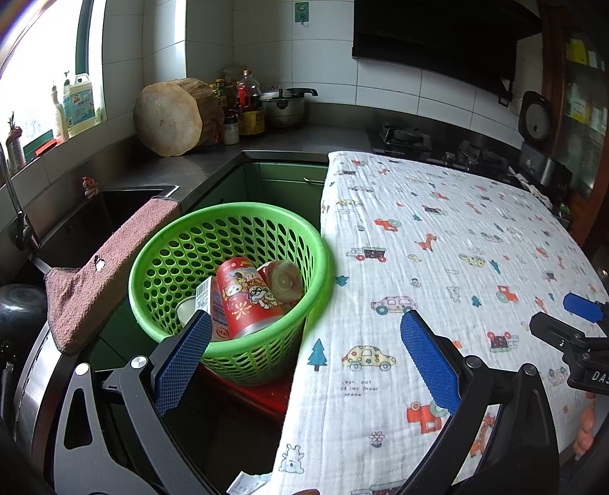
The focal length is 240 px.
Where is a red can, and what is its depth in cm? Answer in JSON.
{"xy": [250, 305], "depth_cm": 26.2}
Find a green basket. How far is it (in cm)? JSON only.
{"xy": [189, 249], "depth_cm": 36.8}
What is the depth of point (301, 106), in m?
0.939
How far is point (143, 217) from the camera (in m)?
0.400
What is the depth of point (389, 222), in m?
0.371
